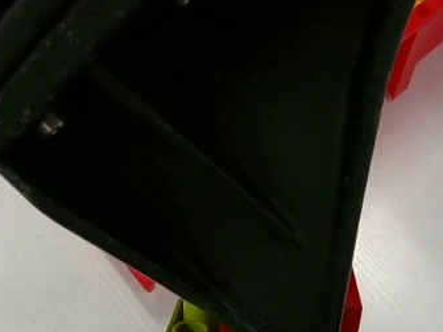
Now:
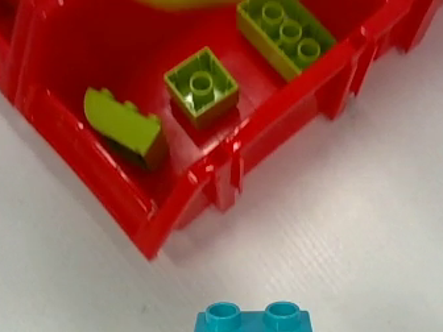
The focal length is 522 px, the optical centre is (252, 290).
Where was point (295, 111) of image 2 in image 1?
hidden
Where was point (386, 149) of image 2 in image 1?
[373, 188]
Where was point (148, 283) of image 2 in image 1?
[149, 312]
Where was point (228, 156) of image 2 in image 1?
hidden
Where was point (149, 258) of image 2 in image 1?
[148, 290]
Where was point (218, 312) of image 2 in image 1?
moved
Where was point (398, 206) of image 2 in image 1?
[383, 241]
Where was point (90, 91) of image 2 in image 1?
hidden
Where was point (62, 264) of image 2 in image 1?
[73, 293]
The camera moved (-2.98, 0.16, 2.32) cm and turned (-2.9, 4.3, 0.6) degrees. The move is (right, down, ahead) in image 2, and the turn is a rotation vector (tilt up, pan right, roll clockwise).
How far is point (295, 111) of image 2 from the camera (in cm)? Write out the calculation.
Match in image 1: hidden, so can't triangulate
Estimated depth ≈ 27.8 cm
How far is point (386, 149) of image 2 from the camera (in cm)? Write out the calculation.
Match in image 1: (373, 188)
Lens distortion: small
Without the rotation = (373, 188) rotated by (2.9, -4.3, -0.6) degrees = (332, 161)
Disparity in x = 332 - 386 = -54 px
Pixels from centre = 332 - 252 = 80 px
Depth = (focal length · move right - pixels from centre · move ahead) / disparity = (522 · (-2.98) - 80 · 2.32) / (-54) = (-1555.56 - 185.6) / (-54) = -1741.16 / (-54) = 32.2 cm
